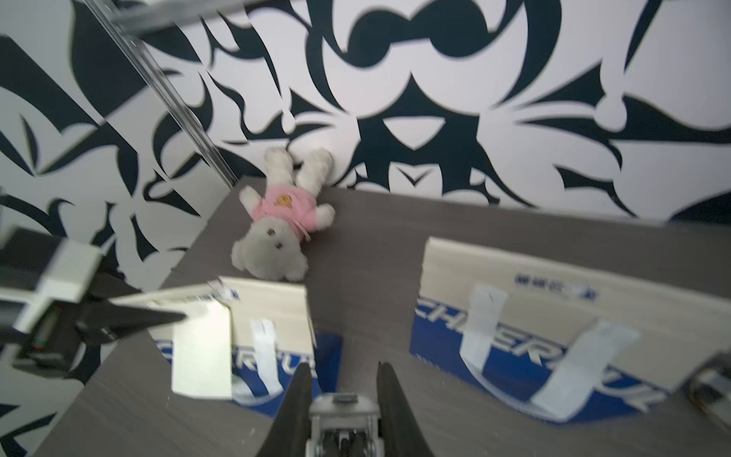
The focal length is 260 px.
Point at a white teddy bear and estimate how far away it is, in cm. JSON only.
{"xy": [288, 214], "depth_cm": 55.0}
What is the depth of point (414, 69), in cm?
42.0
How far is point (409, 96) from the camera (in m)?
0.454
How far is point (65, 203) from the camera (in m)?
0.520
